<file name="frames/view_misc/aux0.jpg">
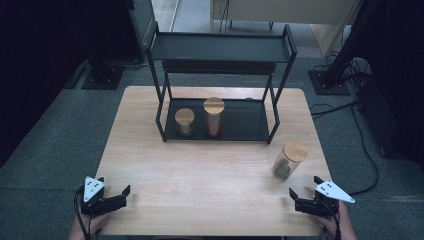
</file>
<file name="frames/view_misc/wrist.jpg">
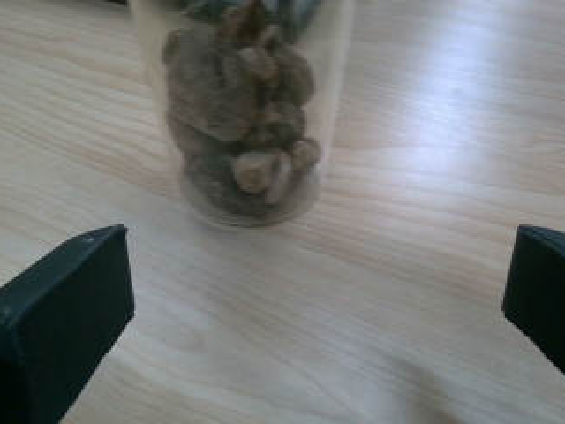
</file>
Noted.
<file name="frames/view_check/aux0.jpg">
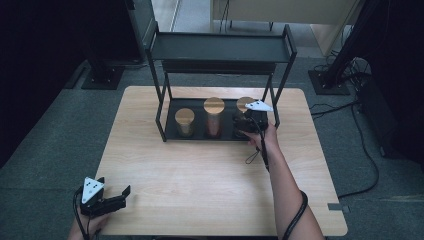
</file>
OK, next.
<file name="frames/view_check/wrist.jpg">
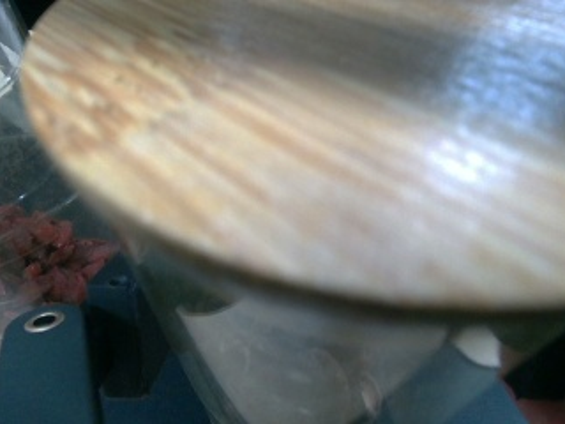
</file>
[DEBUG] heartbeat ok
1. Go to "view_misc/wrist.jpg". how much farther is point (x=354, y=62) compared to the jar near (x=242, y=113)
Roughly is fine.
Something like 12 centimetres.
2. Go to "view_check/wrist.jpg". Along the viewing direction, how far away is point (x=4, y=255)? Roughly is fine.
Close to 14 centimetres.
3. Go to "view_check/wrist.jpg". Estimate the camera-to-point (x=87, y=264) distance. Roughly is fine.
I'd say 15 centimetres.
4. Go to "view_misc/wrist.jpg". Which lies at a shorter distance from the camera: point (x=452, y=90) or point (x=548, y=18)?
The closer one is point (x=452, y=90).
